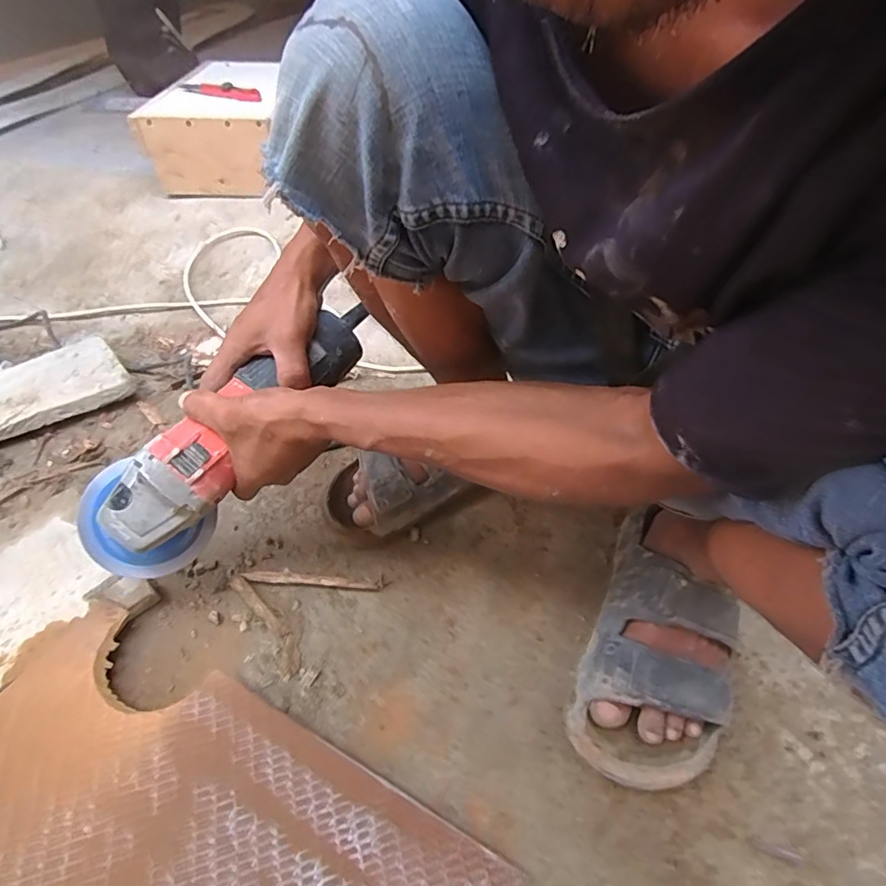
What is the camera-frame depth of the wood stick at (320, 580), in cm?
49.9
